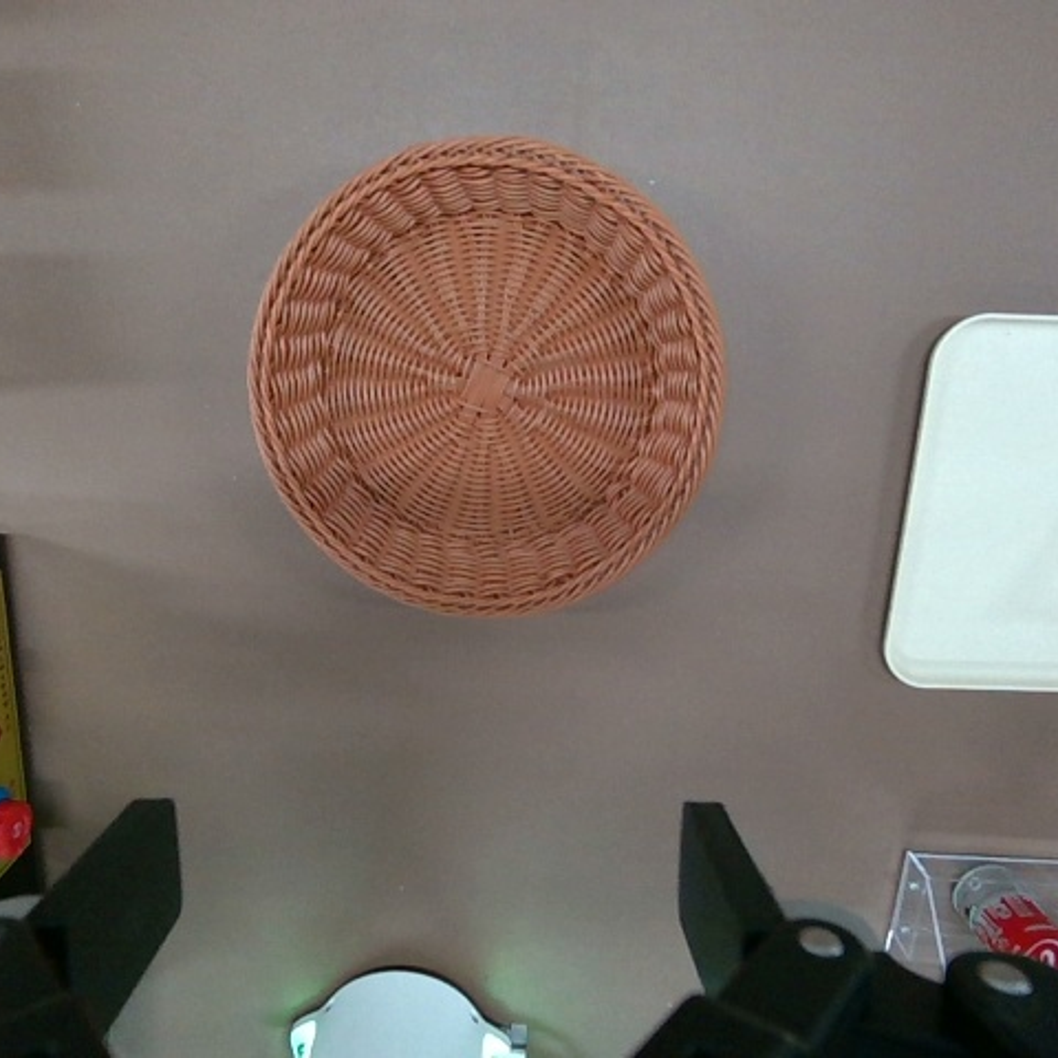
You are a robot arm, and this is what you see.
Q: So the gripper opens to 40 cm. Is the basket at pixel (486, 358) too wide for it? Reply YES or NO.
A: NO
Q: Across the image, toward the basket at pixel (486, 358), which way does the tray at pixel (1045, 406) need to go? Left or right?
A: Left
